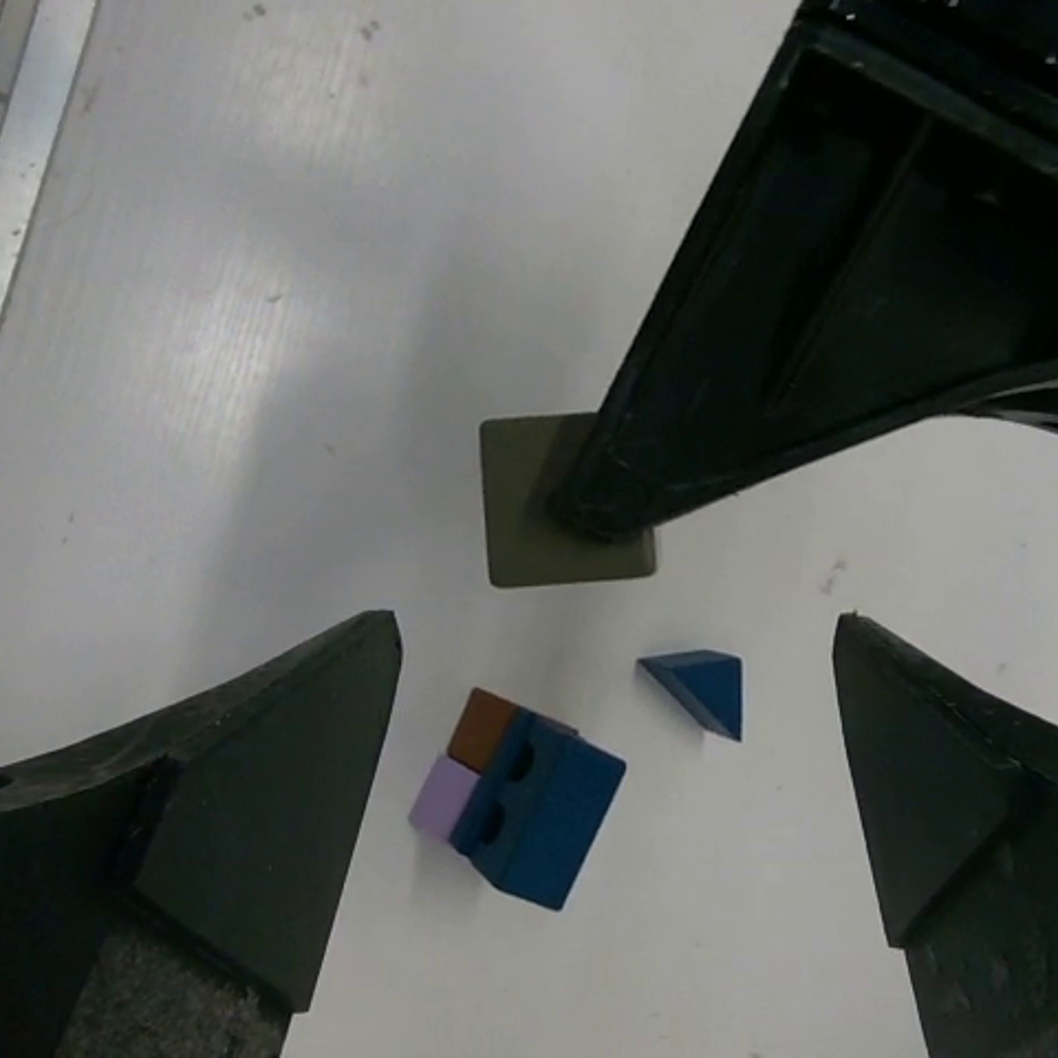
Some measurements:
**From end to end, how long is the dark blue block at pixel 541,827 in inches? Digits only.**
2.3

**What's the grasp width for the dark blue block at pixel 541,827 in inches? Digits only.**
1.5

